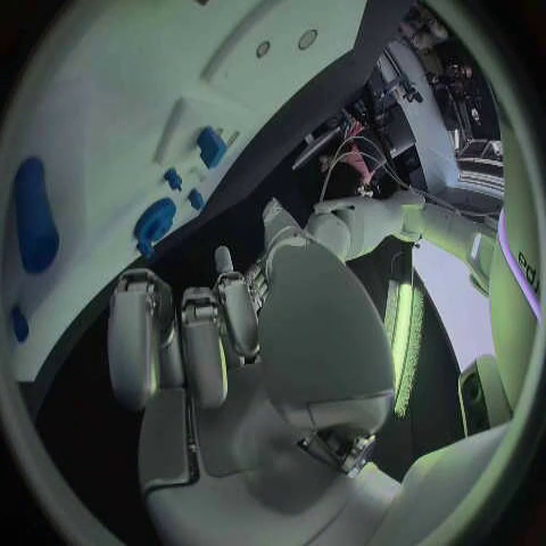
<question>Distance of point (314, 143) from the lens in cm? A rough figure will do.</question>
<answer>116 cm</answer>
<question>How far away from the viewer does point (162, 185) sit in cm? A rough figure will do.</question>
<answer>13 cm</answer>
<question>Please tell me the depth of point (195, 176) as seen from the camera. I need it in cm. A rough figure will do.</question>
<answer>18 cm</answer>
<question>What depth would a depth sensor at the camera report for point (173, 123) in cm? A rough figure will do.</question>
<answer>8 cm</answer>
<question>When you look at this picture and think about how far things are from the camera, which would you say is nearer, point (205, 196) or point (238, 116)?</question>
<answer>point (238, 116)</answer>
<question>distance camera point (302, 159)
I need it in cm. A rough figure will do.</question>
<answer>131 cm</answer>
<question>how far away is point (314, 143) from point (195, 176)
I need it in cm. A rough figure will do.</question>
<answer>138 cm</answer>
